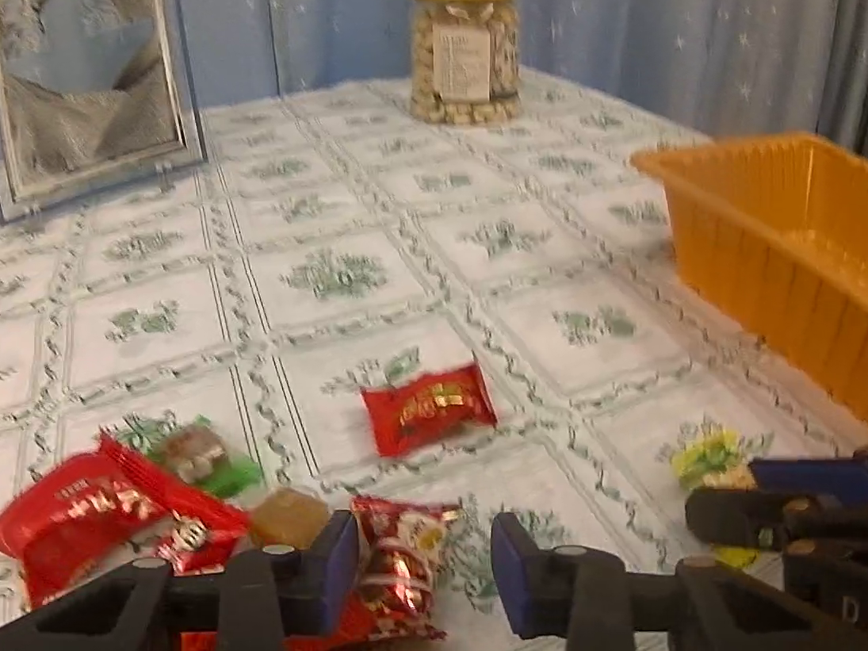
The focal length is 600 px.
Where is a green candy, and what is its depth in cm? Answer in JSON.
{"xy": [203, 454], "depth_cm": 19.1}
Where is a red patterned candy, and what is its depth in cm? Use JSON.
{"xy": [403, 560], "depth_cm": 16.0}
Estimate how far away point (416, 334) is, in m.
0.26
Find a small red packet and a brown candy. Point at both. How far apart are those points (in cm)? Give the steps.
Small red packet: pixel (428, 405), depth ≈ 21.0 cm
Brown candy: pixel (287, 518), depth ≈ 17.3 cm
Offset across the image ≈ 5.4 cm
Depth offset = 21.0 - 17.3 = 3.7 cm
Total distance = sqrt(offset across the image^2 + depth offset^2) = sqrt(5.4^2 + 3.7^2) = 6.5 cm
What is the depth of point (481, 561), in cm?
17.7
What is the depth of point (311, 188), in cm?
38.3
